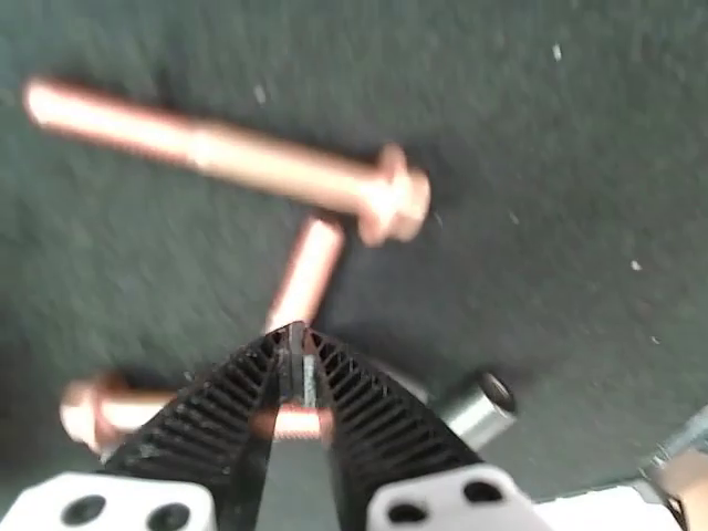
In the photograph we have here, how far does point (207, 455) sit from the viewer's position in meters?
0.085

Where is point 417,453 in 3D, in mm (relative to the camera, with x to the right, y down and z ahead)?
(13, 33, 85)

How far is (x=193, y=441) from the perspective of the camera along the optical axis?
0.289 feet

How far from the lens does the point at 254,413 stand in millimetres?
96

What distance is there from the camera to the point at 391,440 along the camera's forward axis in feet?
0.288

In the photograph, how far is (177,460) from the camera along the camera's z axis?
0.273ft

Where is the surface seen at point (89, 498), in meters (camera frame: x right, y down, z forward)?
(-0.037, 0.035, 0.073)

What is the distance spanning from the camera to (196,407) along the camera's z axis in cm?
9.8

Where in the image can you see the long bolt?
[226, 154]

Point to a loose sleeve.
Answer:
(482, 408)

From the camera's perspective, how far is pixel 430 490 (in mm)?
75

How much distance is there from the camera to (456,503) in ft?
0.240
